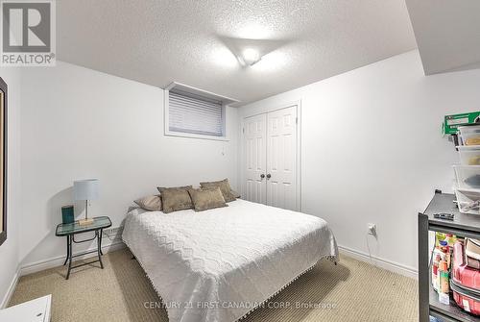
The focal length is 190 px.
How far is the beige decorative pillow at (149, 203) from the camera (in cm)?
260.9
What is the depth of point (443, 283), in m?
1.100
